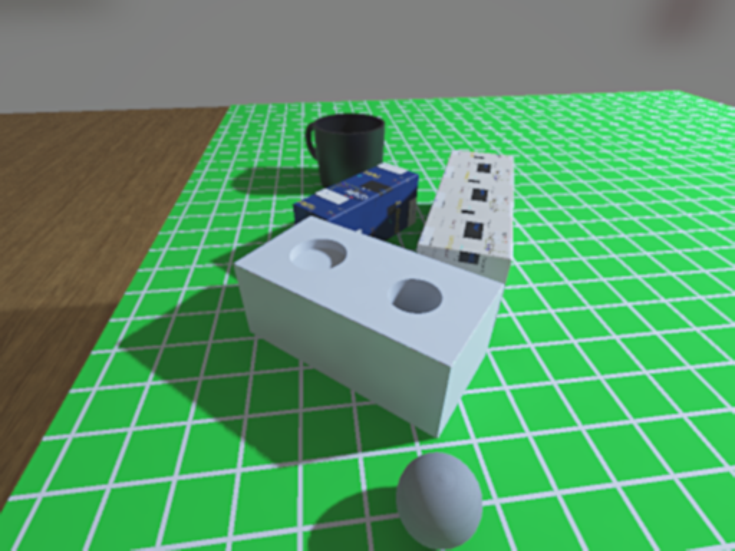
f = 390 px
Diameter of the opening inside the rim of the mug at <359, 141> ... 3.2 in
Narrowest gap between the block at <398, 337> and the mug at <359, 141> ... 6.7 in
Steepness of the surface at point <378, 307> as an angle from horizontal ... 0°
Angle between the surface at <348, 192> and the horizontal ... 0°
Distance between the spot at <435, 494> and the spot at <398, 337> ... 2.9 in
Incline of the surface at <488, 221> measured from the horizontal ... 0°
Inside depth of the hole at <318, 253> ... 0.3 in
